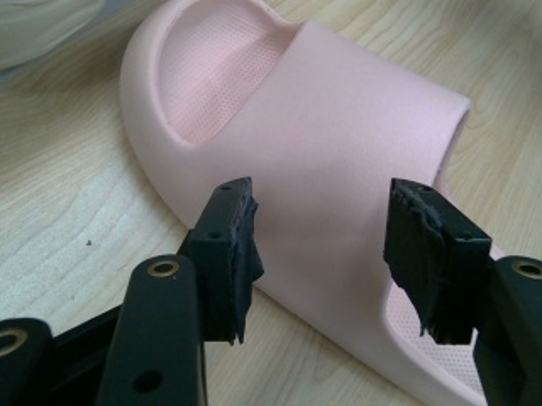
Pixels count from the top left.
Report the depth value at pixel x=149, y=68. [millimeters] 141 millimeters
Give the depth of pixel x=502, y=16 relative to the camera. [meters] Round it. 0.33 meters
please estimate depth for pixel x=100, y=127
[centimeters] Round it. 17 centimeters
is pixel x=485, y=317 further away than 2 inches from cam yes
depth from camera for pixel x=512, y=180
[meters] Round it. 0.26 meters
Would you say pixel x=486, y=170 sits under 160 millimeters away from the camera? no
